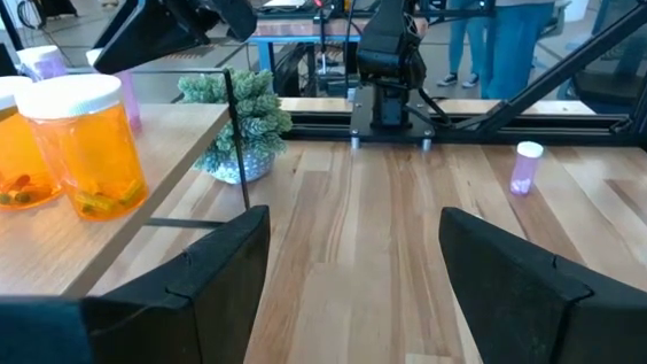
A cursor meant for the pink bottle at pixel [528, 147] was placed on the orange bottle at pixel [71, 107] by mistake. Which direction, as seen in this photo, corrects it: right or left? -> right
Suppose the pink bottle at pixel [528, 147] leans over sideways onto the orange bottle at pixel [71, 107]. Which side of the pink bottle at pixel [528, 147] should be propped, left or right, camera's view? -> left
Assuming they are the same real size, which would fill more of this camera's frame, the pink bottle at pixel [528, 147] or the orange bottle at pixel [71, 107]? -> the orange bottle
